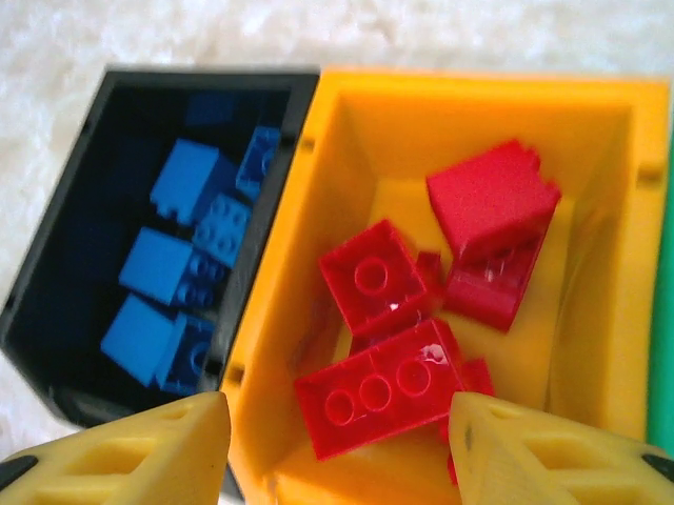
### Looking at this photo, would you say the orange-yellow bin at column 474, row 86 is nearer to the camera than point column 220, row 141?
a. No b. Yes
b

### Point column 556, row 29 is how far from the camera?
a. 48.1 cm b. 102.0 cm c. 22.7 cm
c

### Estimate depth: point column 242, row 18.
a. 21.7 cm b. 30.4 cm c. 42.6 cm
b

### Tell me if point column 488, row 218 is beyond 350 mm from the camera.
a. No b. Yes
a

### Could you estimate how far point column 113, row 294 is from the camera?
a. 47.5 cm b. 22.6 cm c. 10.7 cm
b

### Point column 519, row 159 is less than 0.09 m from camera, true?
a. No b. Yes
a

